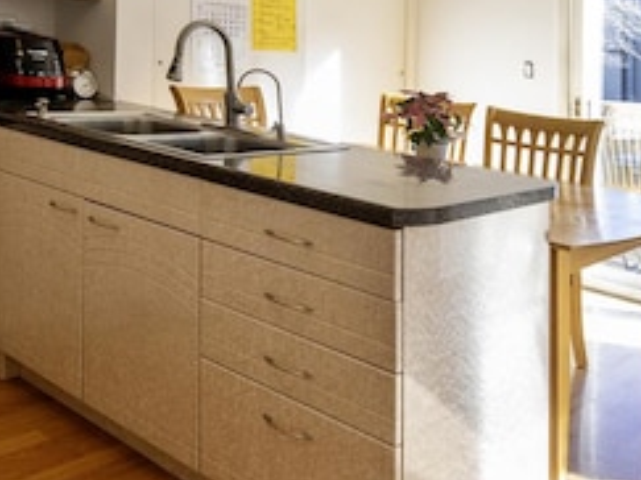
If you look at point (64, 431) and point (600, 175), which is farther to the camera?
point (600, 175)

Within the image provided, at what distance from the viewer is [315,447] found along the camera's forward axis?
1860 millimetres

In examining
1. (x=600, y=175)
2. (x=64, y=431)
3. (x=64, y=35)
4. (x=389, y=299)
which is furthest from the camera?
(x=600, y=175)

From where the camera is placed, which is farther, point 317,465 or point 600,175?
point 600,175

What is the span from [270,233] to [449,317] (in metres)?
0.42

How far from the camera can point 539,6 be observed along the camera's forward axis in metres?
4.80

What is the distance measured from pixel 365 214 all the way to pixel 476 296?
328 mm

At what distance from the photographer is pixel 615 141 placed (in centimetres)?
469

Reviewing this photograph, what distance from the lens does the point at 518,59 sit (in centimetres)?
489

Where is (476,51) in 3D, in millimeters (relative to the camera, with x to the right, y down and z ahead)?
(839, -1015, 5061)

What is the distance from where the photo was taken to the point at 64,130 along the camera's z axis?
262 centimetres

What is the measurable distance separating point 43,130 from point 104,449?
96cm

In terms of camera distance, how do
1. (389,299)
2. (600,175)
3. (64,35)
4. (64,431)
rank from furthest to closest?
(600,175)
(64,35)
(64,431)
(389,299)

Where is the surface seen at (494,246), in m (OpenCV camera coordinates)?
(0.36, 0.02, 1.91)

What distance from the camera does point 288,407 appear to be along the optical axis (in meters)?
1.91

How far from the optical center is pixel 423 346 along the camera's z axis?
1.74 m

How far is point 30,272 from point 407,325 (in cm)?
158

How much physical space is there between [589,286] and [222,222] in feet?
10.9

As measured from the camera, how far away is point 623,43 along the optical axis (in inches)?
183

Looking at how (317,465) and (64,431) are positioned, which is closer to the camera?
(317,465)

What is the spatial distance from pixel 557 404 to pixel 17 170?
5.89 ft

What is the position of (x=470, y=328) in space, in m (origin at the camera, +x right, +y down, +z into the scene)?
(0.30, 0.18, 1.86)

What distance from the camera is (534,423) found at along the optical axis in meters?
2.10
